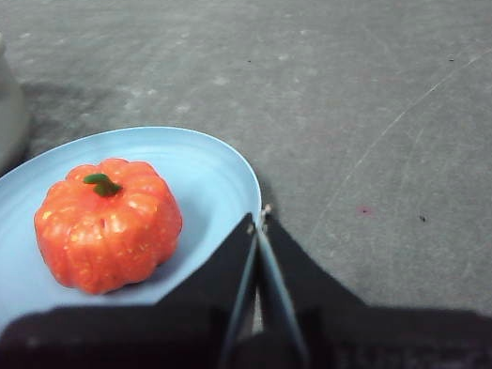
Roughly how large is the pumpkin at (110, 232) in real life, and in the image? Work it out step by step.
Real size ≈ 7.5 cm
Edges: (88, 166), (127, 283)
Apparent size = √((127 − 88)² + (283 − 166)²) = 123 px
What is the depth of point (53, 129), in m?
0.413
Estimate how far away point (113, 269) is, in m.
0.227
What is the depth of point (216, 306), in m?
0.076
